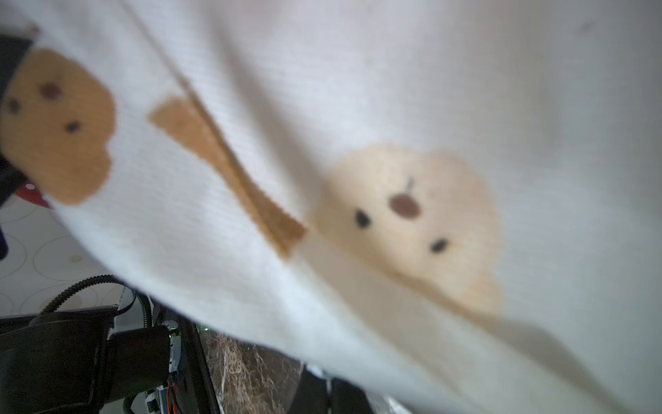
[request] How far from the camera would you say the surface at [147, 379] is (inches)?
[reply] Around 10.1 inches.
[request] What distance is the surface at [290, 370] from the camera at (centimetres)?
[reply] Maybe 17.7 centimetres.
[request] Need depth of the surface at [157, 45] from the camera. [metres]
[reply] Close to 0.056 metres.
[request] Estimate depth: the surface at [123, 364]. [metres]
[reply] Maybe 0.245 metres.
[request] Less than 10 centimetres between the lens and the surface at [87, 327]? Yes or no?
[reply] no
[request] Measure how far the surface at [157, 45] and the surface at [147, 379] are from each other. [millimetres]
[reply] I get 337 millimetres.
